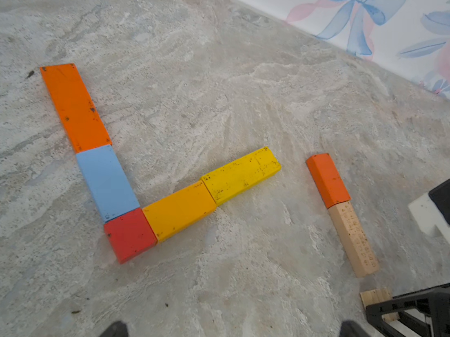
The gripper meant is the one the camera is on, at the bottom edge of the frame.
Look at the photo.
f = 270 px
- fingertip approach distance the smooth-painted orange block at 87,134: 0.16 m
- fingertip approach distance the engraved tan block at 354,241: 0.17 m
- fingertip approach distance the red brick at 128,230: 0.11 m
- left-right and up-down from the gripper's centerline to the smooth-painted orange block at 87,134: 0.13 m left, 0.01 m up
- fingertip-to-engraved tan block at 354,241 lateral offset: 0.13 m right
- the red brick at 128,230 left or right of hand: Left
